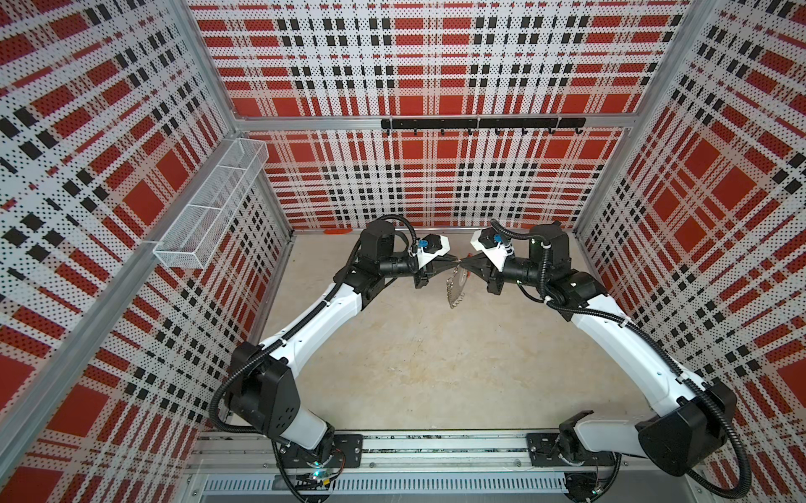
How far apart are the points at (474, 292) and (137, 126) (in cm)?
95.4
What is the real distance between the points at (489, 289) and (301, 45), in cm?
77.0
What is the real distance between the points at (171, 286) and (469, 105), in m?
0.900
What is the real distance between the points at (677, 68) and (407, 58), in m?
0.701
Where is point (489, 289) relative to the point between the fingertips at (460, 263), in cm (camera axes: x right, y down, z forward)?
5.6, 5.6, -5.1
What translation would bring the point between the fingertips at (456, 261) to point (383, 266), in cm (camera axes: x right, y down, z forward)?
-16.1, 1.1, -6.8
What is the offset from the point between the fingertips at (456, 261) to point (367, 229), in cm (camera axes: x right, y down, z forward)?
-18.5, -6.4, -11.3
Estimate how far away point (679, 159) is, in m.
0.798
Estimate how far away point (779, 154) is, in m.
0.574
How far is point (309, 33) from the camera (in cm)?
76.6
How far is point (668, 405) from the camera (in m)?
0.414
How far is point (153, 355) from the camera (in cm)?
65.3
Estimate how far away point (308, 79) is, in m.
0.845
